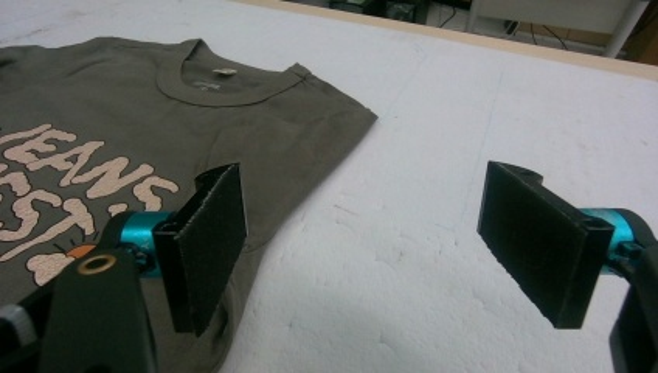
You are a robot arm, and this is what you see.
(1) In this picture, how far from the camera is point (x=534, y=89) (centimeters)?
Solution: Estimated at 28.1 centimeters.
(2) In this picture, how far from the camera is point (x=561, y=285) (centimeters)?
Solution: Estimated at 7.3 centimeters.
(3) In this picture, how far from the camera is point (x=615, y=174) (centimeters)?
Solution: Estimated at 20.6 centimeters.
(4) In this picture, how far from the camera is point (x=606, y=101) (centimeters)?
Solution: Estimated at 26.6 centimeters.
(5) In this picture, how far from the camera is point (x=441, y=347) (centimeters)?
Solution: Estimated at 13.5 centimeters.
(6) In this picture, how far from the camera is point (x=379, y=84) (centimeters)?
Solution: Estimated at 28.5 centimeters.
